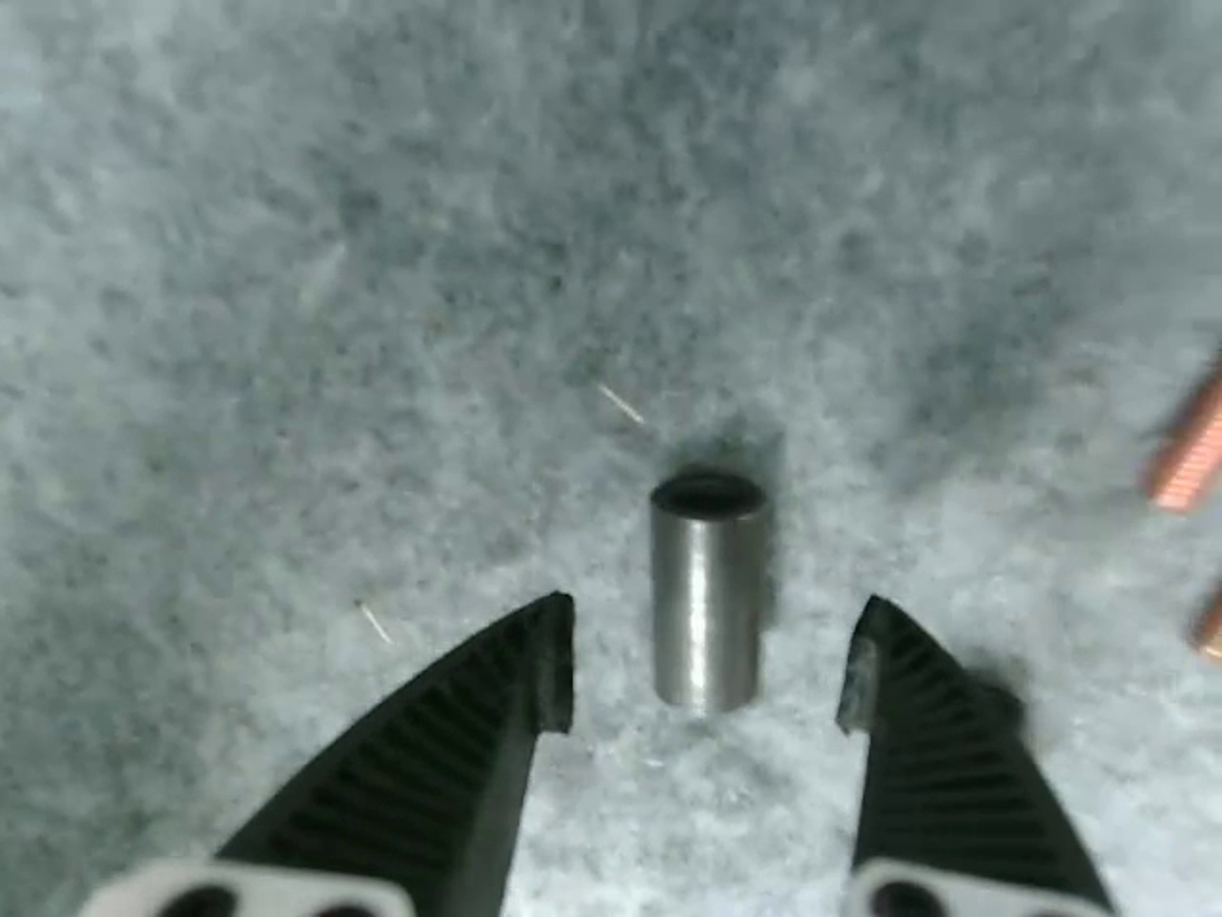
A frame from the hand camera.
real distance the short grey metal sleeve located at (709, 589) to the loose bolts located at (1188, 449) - 0.08 m
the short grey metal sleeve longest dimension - 0.04 m
